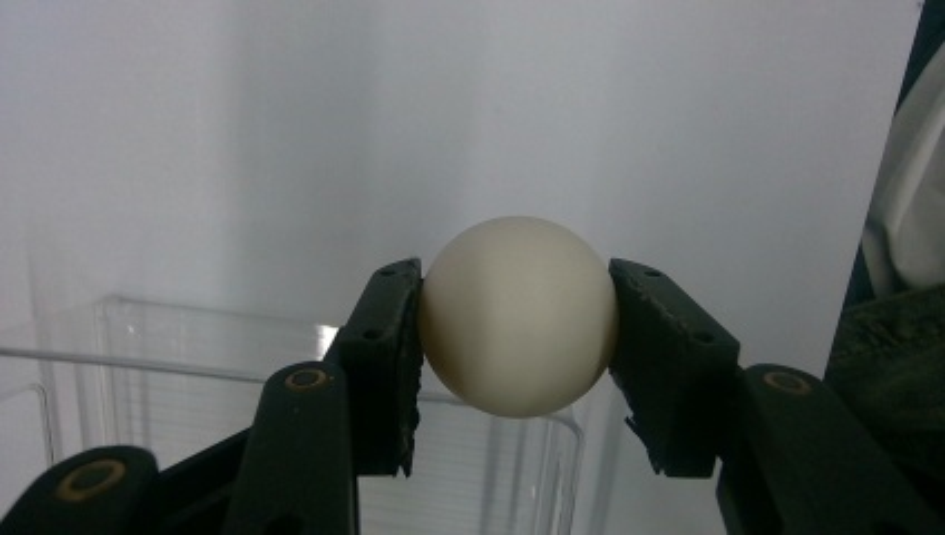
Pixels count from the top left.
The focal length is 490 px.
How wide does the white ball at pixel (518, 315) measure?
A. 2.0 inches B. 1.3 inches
B.
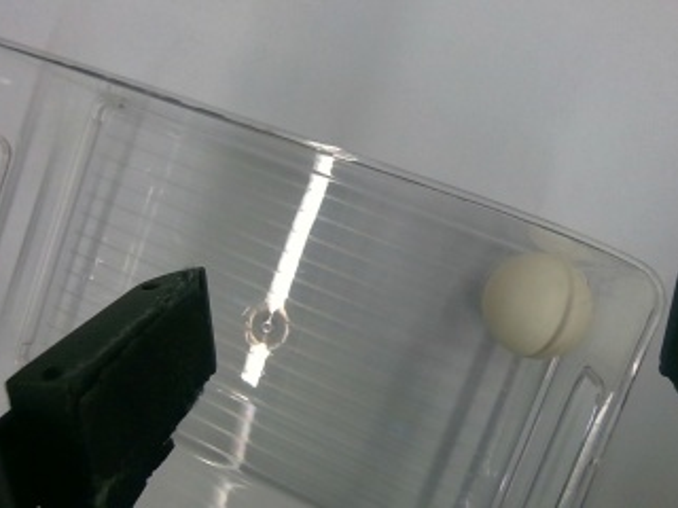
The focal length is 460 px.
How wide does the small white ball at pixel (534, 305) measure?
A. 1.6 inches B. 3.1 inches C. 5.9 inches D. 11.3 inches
A.
